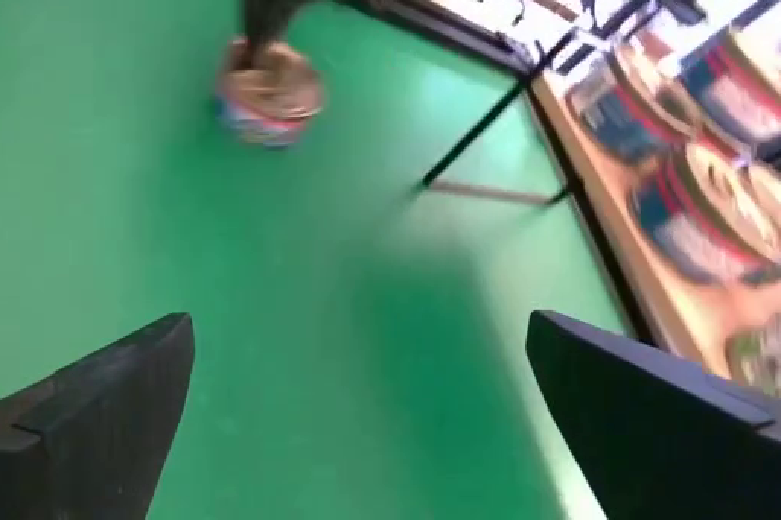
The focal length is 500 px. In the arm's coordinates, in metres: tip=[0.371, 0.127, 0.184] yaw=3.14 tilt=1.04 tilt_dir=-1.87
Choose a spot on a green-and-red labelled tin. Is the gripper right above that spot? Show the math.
Green-and-red labelled tin: at (705, 225)
Where the gripper would land: (173, 478)
Error right in the image ~ 0.264 m
Error up in the image ~ 0.135 m
Image right, in the arm's axes = (cos(yaw), sin(yaw)) = (cos(3.14), sin(3.14)) = (-1.000, 0.002)
Image up, in the arm's axes = (-sin(yaw), cos(yaw)) = (-0.002, -1.000)
Move = error right * image right + error up * image up = 0.264 * (-1.000, 0.002) + 0.135 * (-0.002, -1.000) = (-0.264, -0.134) m
New position = tip + move = (0.371, 0.127) + (-0.264, -0.134) = (0.107, -0.007) m
Length of the move = sqrt((-0.264)**2 + (-0.134)**2) = 0.296 m
Lined up (within 0.02 m)? 0.296 >= 0.02, so no
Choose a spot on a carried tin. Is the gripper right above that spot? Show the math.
Carried tin: at (270, 96)
Where the gripper would land: (173, 478)
Error right in the image ~ 0.022 m
Error up in the image ~ 0.270 m
Image right, in the arm's axes = (cos(yaw), sin(yaw)) = (cos(3.14), sin(3.14)) = (-1.000, 0.002)
Image up, in the arm's axes = (-sin(yaw), cos(yaw)) = (-0.002, -1.000)
Move = error right * image right + error up * image up = 0.022 * (-1.000, 0.002) + 0.270 * (-0.002, -1.000) = (-0.023, -0.270) m
New position = tip + move = (0.371, 0.127) + (-0.023, -0.270) = (0.348, -0.143) m
Length of the move = sqrt((-0.023)**2 + (-0.270)**2) = 0.271 m
Lined up (within 0.02 m)? 0.271 >= 0.02, so no
